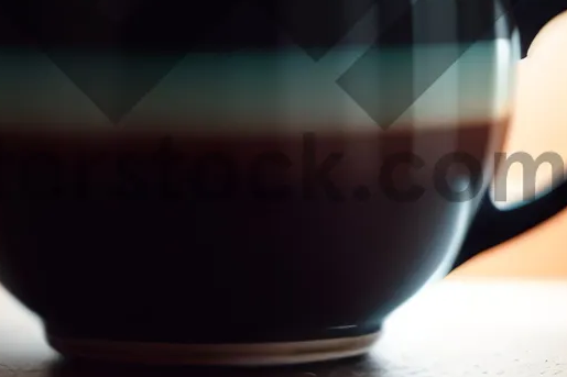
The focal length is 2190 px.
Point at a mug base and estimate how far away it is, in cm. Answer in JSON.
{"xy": [211, 351], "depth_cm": 37.4}
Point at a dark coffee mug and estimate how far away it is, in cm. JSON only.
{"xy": [238, 130], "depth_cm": 35.9}
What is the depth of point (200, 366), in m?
0.378
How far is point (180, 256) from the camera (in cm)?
36.1
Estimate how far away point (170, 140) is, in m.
0.359
